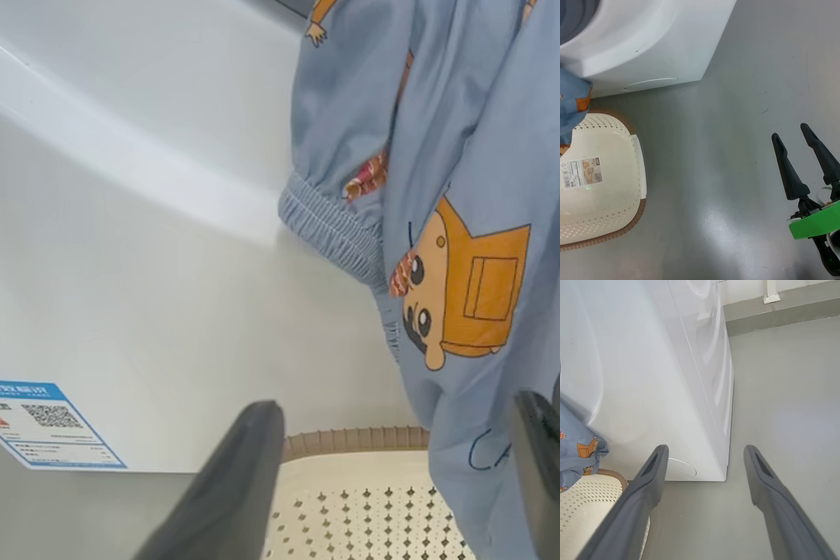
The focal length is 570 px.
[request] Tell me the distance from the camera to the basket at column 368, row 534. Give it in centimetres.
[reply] 33.7 centimetres
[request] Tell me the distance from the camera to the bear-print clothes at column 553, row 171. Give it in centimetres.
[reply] 14.8 centimetres
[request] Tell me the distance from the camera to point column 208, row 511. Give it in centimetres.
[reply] 7.9 centimetres
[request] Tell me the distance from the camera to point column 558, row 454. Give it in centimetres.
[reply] 7.6 centimetres
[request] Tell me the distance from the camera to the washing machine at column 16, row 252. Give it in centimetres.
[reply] 24.6 centimetres
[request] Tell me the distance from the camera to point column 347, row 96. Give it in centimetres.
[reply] 16.8 centimetres
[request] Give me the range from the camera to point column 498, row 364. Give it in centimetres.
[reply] 15.9 centimetres
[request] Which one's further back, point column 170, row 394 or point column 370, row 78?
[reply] point column 170, row 394
